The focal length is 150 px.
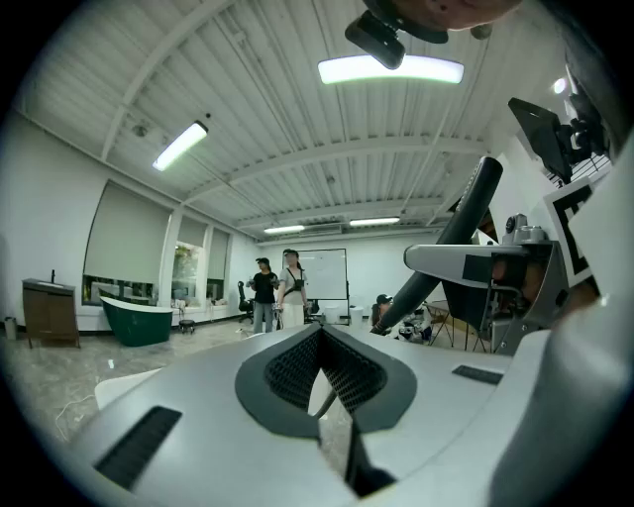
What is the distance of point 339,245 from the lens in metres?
4.565

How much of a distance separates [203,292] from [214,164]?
2.881 meters

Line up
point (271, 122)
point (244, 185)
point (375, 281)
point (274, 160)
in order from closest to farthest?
1. point (271, 122)
2. point (274, 160)
3. point (244, 185)
4. point (375, 281)

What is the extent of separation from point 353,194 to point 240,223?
316.7 cm

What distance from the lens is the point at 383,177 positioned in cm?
238.0

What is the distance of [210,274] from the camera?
3.418 meters

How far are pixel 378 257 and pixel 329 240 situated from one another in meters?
1.598

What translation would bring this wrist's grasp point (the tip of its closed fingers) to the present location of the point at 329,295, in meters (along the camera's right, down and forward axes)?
(0.179, 0.730, 2.388)

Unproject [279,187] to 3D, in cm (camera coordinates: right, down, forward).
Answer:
(-74.5, -120.9, 271.4)

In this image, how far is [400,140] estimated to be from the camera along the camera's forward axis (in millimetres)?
1498

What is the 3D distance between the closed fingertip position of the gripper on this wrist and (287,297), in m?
1.866

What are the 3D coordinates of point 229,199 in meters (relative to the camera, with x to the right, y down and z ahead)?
(-1.993, -1.134, 2.963)

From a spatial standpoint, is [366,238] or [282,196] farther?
[366,238]

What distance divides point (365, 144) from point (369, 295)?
371.6 cm

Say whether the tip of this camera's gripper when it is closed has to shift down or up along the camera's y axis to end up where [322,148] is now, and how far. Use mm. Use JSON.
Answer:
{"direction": "up", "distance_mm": 1411}

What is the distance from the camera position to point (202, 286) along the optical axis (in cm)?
306.2

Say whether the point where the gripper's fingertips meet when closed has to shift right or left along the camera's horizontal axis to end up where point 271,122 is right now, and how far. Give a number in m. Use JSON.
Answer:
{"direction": "left", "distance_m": 0.551}

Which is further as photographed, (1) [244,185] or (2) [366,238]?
(2) [366,238]

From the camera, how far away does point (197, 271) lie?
122.27 inches

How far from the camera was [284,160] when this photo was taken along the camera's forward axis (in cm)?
187.7

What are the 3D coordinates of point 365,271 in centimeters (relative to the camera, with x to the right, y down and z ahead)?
(135.8, 63.5, 422.7)

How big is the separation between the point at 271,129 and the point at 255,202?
6.426 feet

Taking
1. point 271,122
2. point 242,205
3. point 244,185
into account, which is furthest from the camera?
point 242,205

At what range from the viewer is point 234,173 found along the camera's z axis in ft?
6.963

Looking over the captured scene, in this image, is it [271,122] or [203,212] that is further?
[203,212]

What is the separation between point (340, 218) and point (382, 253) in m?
1.643

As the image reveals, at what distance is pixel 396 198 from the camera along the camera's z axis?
300.6 centimetres
